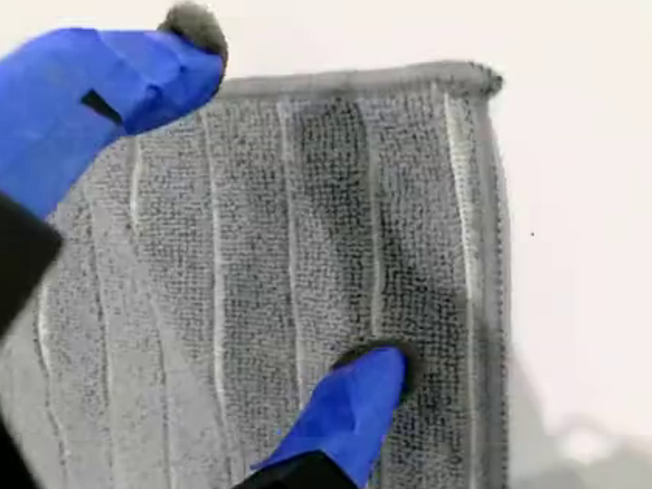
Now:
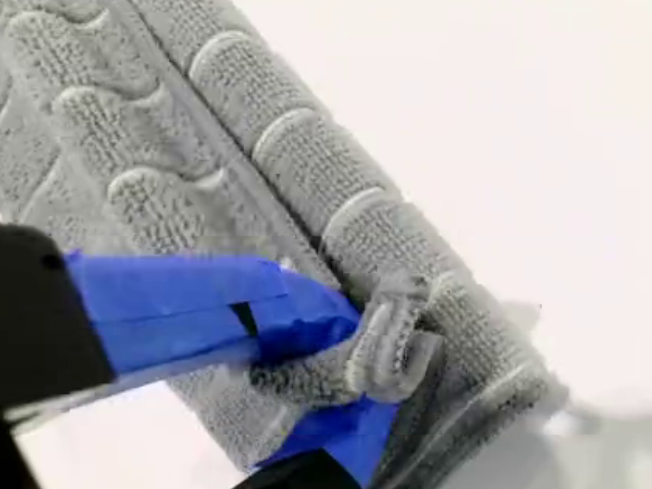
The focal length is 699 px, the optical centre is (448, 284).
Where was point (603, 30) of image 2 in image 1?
out of view
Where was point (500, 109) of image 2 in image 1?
out of view
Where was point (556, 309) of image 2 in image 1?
out of view
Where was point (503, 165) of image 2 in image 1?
out of view
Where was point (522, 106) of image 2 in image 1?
out of view
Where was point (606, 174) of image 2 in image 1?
out of view
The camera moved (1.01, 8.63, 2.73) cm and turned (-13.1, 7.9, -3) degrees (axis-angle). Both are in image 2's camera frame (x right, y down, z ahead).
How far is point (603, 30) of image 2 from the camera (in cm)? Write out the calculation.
In image 1: out of view, so can't triangulate
Depth by eye ≈ 12.2 cm
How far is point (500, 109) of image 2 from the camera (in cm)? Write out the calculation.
In image 1: out of view, so can't triangulate
Depth by eye ≈ 13.3 cm
